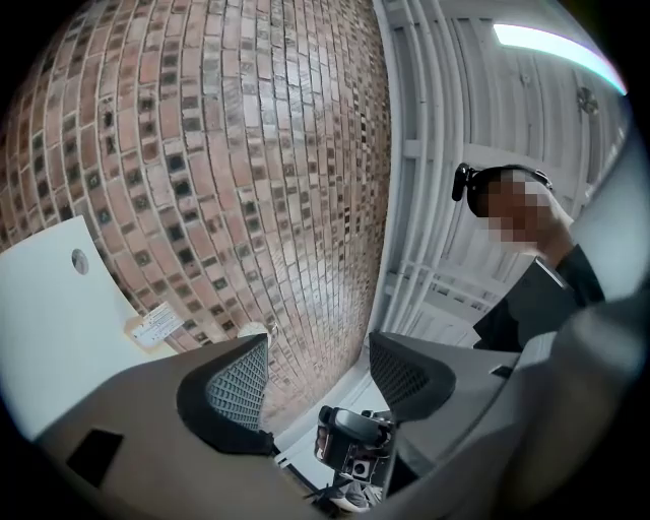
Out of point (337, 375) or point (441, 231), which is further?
point (337, 375)

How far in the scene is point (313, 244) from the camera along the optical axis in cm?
75.3

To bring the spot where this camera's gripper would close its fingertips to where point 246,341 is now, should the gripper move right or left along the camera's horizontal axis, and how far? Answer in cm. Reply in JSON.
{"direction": "left", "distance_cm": 4.8}

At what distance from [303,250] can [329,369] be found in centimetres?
177.5

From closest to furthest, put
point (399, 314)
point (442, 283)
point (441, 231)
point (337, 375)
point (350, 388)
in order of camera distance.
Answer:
1. point (441, 231)
2. point (442, 283)
3. point (399, 314)
4. point (337, 375)
5. point (350, 388)

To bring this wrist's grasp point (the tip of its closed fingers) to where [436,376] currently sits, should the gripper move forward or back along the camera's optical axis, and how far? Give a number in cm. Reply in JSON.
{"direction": "back", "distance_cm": 6.9}

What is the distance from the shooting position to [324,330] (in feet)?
3.85

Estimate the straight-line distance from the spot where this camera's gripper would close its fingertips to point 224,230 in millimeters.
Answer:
480

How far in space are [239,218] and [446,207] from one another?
1.44m

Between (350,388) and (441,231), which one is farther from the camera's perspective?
(350,388)

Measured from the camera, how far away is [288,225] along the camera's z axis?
0.62m

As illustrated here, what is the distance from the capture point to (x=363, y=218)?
1.02 metres

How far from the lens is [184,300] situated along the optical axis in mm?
401

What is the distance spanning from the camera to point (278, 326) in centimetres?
77.2

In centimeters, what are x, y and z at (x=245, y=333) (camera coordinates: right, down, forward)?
(-28.0, 28.9, 50.3)

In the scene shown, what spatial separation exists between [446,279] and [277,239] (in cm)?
201.5

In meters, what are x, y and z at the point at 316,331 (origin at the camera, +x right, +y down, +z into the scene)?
(-0.032, 0.567, 1.084)

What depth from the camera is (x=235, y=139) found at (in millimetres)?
362

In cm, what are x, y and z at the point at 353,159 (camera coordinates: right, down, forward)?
(18.5, -53.6, 75.9)

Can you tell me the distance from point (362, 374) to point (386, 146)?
11.653ft

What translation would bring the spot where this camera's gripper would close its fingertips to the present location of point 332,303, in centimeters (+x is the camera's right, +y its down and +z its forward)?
(8.0, 29.1, 98.7)

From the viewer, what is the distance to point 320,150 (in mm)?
589

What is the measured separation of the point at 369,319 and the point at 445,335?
4.346ft

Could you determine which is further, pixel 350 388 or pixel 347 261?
pixel 350 388

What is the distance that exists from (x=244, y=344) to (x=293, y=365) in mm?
1256

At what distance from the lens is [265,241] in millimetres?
563

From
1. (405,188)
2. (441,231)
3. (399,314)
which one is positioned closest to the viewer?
(441,231)
